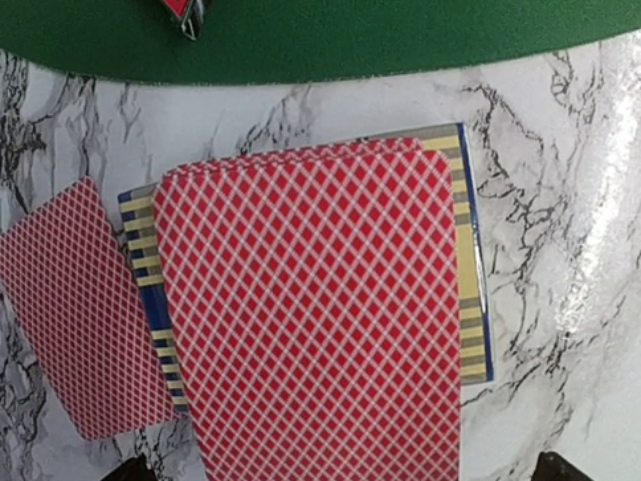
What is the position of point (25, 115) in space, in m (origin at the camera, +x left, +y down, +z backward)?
(0.106, -0.045, -0.133)

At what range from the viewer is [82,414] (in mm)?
150

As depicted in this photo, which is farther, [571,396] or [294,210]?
[571,396]

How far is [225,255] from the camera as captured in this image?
9.2 cm

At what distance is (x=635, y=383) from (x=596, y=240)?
54mm

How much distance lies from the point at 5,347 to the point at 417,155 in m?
0.18

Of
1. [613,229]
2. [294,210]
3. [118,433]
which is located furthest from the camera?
[118,433]

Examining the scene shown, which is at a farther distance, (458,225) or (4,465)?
(4,465)

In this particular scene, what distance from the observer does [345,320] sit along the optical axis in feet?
0.30

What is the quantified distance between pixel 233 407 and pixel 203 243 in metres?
0.04

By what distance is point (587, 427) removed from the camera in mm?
123

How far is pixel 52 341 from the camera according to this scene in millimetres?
146

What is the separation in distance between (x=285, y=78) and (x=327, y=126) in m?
0.02

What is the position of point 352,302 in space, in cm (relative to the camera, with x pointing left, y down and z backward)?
(-0.7, 1.3, -8.9)

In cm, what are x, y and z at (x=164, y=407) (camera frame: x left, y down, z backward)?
(5.5, 5.8, -14.2)

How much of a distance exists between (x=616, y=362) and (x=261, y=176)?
122mm

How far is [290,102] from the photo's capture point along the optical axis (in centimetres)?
12.0

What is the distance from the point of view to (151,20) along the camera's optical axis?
12.0 cm

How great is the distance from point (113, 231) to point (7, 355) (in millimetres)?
85

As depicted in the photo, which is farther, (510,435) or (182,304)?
(510,435)

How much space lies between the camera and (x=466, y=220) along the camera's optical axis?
99 millimetres

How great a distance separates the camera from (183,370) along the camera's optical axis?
0.10 metres

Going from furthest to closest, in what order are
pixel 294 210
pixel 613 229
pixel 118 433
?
pixel 118 433 → pixel 613 229 → pixel 294 210
